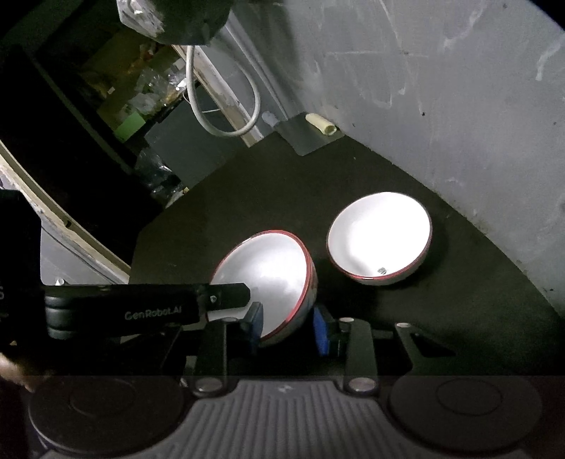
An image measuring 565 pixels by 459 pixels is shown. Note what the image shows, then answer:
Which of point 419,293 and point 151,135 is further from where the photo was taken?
point 151,135

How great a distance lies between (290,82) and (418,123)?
353 mm

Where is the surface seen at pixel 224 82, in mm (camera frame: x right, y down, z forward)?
(-170, -459, 622)

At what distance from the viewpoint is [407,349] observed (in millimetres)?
71

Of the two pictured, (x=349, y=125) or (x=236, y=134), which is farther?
(x=236, y=134)

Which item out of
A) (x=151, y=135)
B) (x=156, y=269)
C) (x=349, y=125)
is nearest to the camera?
(x=349, y=125)

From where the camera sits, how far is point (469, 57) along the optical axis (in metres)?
0.090

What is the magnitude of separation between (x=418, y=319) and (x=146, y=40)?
210.0cm

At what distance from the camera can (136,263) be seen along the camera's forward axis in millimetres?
476

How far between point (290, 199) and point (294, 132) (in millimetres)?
186

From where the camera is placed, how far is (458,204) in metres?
0.202

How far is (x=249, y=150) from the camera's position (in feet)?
1.680

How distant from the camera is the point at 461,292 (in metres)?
0.163

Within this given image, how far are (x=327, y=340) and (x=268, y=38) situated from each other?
1.567 ft

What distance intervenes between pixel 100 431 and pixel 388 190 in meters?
0.291

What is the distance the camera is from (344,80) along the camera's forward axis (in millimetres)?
255

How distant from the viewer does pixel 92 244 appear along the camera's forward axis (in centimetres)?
81.1

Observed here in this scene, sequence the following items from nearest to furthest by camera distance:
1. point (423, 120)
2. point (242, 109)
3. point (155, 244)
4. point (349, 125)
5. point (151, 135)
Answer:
point (423, 120) < point (349, 125) < point (155, 244) < point (242, 109) < point (151, 135)

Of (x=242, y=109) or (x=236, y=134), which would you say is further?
(x=242, y=109)

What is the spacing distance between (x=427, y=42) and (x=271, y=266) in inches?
7.51

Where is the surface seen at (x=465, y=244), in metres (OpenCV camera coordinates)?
(0.152, -0.001, 0.183)

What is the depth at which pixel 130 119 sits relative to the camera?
1.466 metres

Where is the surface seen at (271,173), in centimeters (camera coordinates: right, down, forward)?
(-2.2, -11.5, 40.6)
